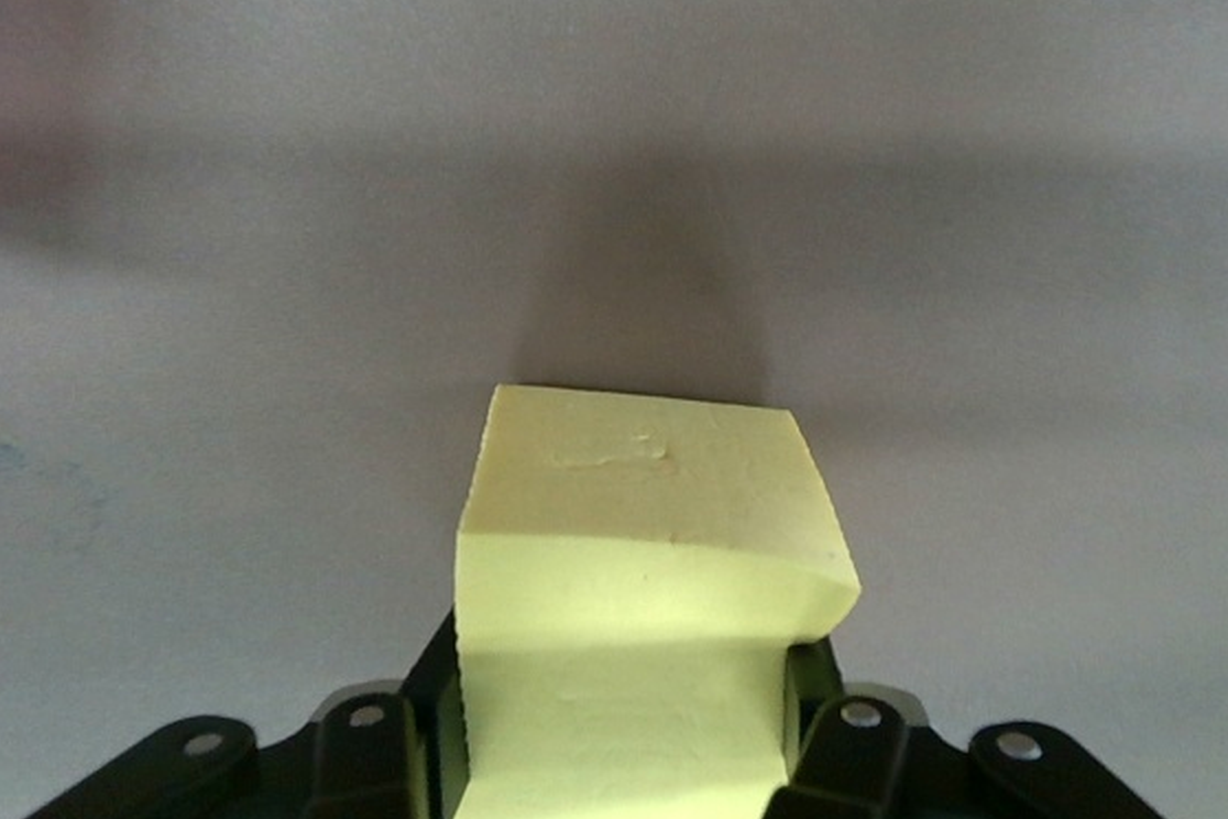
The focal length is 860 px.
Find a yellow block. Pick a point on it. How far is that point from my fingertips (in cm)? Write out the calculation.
Where the fingertips would meet: at (635, 671), depth ≈ 16.4 cm
Yellow block: at (650, 542), depth ≈ 12.0 cm
Forward = object depth - fingertip depth = 12.0 - 16.4 = -4.4 cm
Right of the fingertips ≈ 0.5 cm
Down from the fingertips ≈ -3.5 cm
Distance = √(forward² + right² + down²) = √((-4.4)² + 0.5² + (-3.5)²) = 5.6 cm
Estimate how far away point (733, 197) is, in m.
0.172
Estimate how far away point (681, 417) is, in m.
0.165
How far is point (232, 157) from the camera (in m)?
0.160
